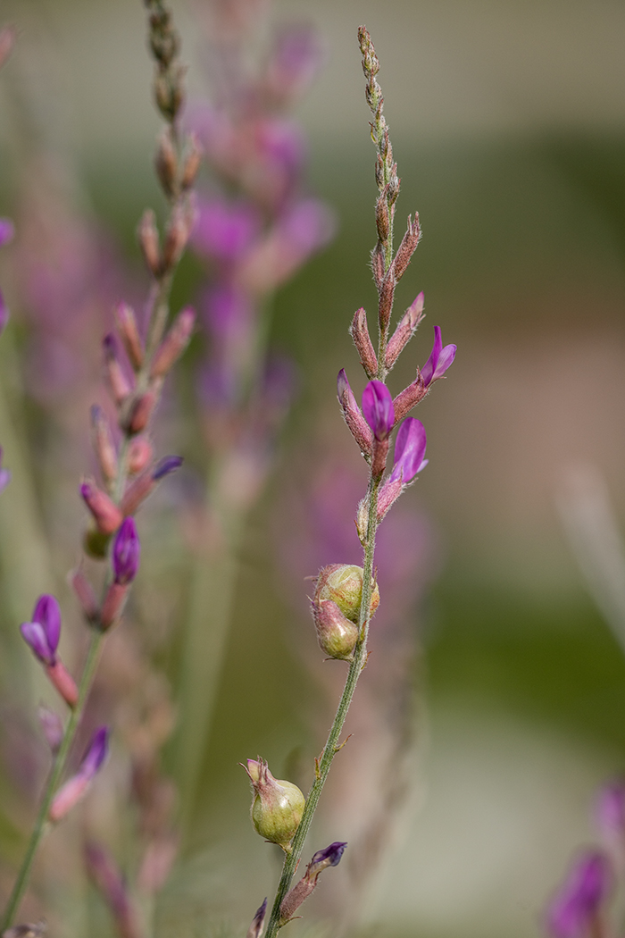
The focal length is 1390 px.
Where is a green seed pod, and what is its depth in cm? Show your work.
Location: (275, 805)
Endpoints: (259, 758), (289, 850)
Size in pixels = √((289 − 259)² + (850 − 758)²) = 97 px
True size ≈ 1.1 cm
Distance from the camera = focal length × true size ÷ size in pixels = 1390 × 1.1 ÷ 97 = 15.8 cm
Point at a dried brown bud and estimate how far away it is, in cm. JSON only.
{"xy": [404, 330], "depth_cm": 17.0}
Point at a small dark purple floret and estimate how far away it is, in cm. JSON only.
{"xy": [126, 551], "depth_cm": 18.5}
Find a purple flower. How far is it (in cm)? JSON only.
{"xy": [43, 630], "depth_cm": 18.7}
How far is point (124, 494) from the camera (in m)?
0.197
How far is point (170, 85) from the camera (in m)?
0.192
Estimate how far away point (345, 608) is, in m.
0.163
